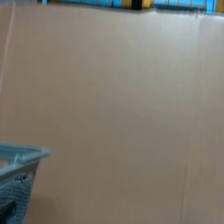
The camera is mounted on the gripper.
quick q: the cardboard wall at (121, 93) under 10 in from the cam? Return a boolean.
false
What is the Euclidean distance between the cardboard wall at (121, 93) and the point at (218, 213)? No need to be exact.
~19 in
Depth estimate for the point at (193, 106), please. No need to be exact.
~25 in
